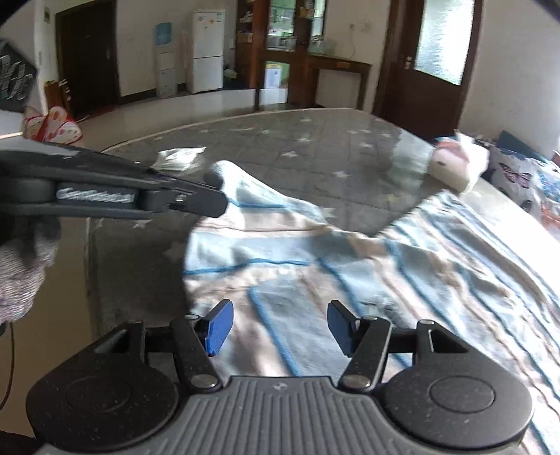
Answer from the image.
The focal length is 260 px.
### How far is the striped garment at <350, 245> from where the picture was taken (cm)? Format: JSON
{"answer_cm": 22.6}

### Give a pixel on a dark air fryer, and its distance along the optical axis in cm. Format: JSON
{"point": null, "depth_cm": null}

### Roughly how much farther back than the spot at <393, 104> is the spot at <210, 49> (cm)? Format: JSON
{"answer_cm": 105.6}

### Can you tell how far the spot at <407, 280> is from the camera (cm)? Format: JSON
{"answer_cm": 21.5}

